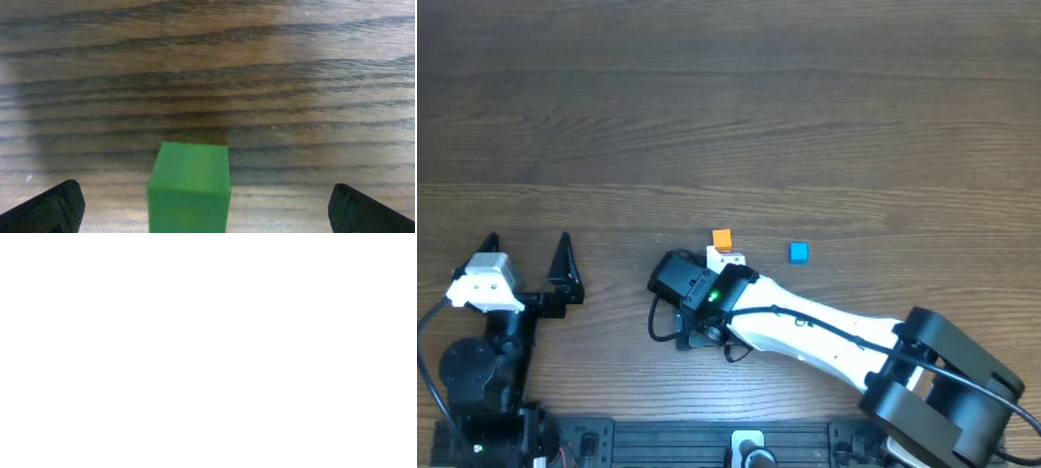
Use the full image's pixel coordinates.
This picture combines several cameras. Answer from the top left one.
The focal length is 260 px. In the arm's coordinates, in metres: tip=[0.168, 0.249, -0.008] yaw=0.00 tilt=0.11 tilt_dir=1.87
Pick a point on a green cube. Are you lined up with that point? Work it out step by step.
Green cube: pixel (188, 194)
Spot straight below the gripper: (205, 197)
Gap right in the picture ≈ -0.004 m
Gap up in the picture ≈ 0.015 m
Picture right, in the arm's axes = (cos(yaw), sin(yaw)) = (cos(0.00), sin(0.00)) = (1.000, 0.000)
Picture up, in the arm's axes = (-sin(yaw), cos(yaw)) = (0.000, 1.000)
Move = gap right × picture right + gap up × picture up = -0.004 × (1.000, 0.000) + 0.015 × (0.000, 1.000) = (-0.004, 0.015) m
Target = tip + move = (0.168, 0.249) + (-0.004, 0.015) = (0.164, 0.264) m
Distance to move = √((-0.004)² + 0.015²) = 0.016 m
Lined up (within 0.02 m)? 0.016 < 0.02, so yes
